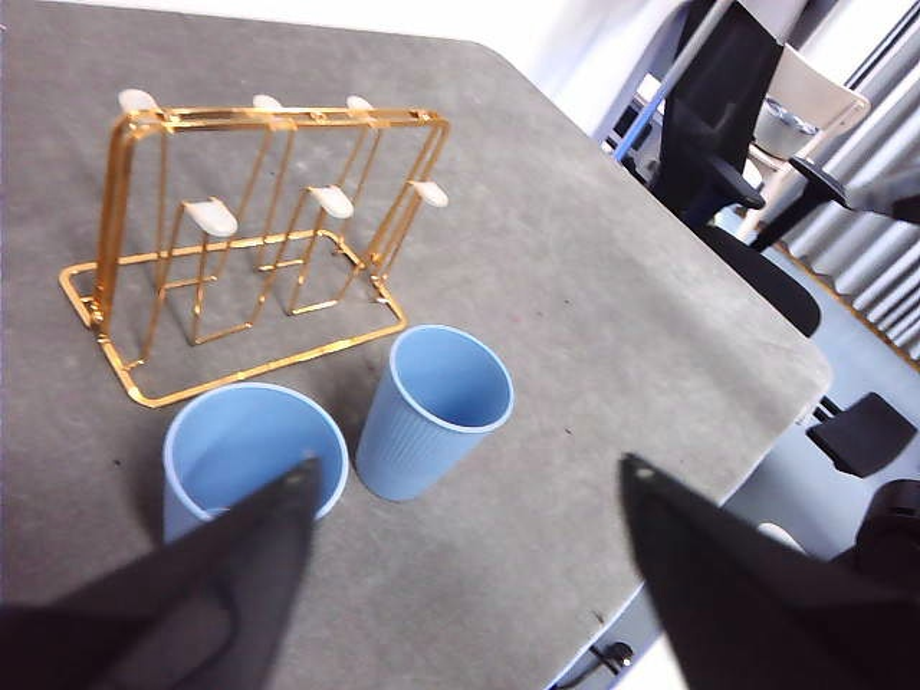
Q: After a 700 millimeters push forward along its pointing axis, is the end effector still shy of the blue cup at pixel (446, 394)? (Y/N)
A: N
Q: To center the gripper on the blue cup at pixel (446, 394), go left or right?
A: left
